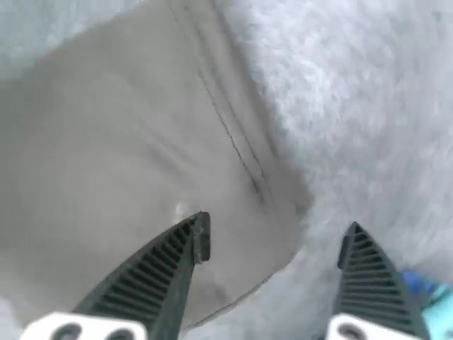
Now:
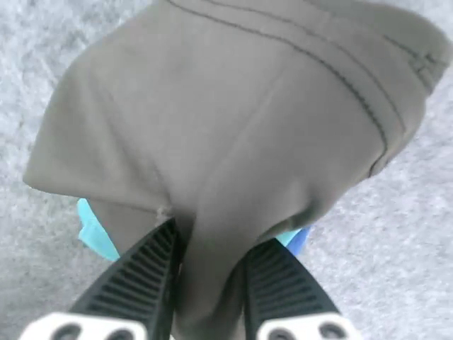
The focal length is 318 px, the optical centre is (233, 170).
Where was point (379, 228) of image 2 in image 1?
out of view
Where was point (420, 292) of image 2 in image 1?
out of view
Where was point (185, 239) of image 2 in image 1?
moved
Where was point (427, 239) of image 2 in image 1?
out of view
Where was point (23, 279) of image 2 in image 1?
out of view
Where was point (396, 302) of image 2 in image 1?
out of view
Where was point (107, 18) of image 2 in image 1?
[324, 248]
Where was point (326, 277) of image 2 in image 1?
out of view
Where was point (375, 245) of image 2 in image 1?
out of view
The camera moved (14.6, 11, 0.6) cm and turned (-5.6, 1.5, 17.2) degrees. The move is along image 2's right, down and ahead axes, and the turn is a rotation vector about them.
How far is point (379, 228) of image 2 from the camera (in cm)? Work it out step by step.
In image 1: out of view, so can't triangulate
Estimated depth ~ 29.9 cm
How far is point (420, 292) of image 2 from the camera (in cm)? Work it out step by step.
In image 1: out of view, so can't triangulate
Estimated depth ~ 33.2 cm
